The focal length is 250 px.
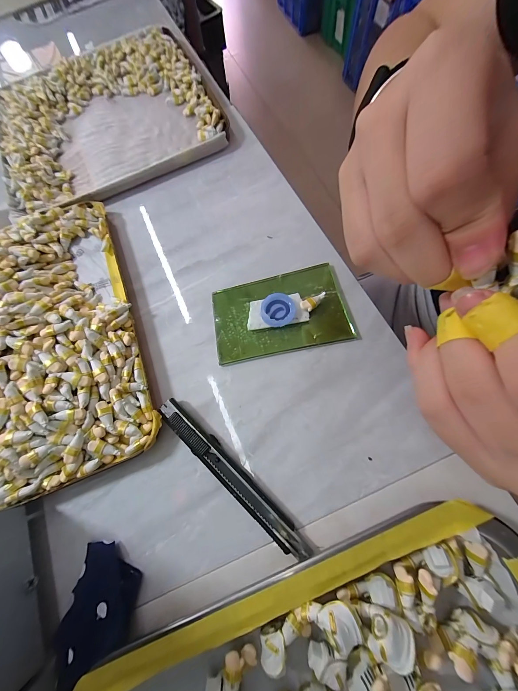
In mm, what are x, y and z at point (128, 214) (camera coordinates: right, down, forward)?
(-134, -129, 256)

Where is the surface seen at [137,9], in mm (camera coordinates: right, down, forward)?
(-190, -511, 411)

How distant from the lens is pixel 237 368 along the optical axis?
192 millimetres

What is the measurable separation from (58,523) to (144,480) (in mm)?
65

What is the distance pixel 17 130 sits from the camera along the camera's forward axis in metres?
0.28

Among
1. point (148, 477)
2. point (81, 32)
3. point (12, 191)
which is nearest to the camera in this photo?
point (148, 477)

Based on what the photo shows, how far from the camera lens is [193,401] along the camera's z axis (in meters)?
0.18

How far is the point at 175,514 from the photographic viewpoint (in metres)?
0.16

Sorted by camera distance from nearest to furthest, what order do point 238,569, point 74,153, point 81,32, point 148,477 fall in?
point 238,569 < point 148,477 < point 74,153 < point 81,32

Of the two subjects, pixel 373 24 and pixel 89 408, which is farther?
pixel 373 24

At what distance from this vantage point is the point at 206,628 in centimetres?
11.9

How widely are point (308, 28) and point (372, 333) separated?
2224mm

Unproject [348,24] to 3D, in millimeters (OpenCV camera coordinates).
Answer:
(457, -1664, 1458)

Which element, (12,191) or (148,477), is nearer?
(148,477)

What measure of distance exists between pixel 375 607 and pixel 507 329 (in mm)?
146

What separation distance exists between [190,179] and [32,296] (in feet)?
0.61

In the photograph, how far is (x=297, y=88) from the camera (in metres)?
1.42

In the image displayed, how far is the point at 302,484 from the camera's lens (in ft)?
0.53

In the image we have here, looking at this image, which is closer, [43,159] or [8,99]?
[43,159]

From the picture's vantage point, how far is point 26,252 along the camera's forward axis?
0.690 ft

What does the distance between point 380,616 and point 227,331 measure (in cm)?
18.6

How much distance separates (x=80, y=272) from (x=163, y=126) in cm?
19.6

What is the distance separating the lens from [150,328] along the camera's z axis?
0.683 ft
